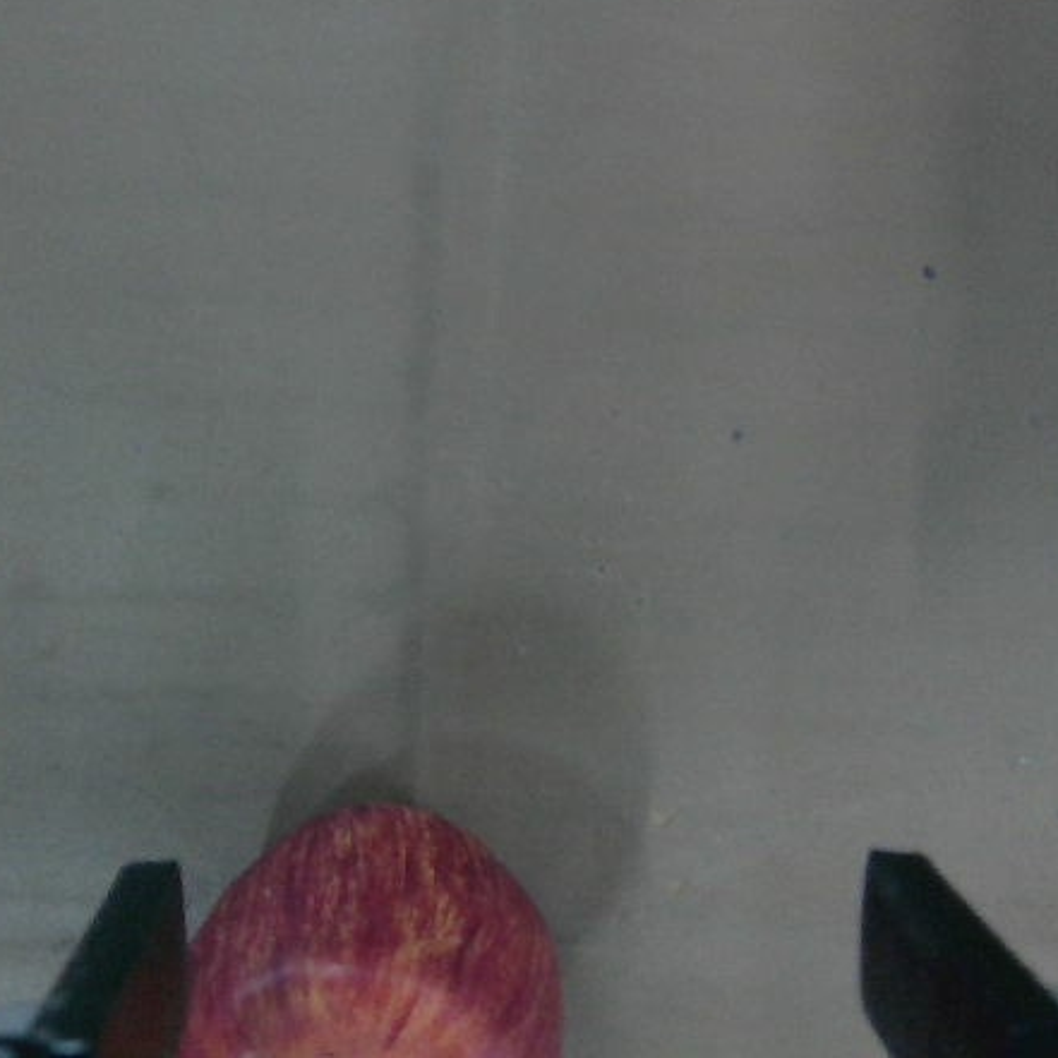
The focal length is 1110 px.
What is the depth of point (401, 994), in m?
0.17
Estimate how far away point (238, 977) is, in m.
0.17
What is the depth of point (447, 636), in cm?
22.3
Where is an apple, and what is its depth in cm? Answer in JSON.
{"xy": [377, 936], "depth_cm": 16.8}
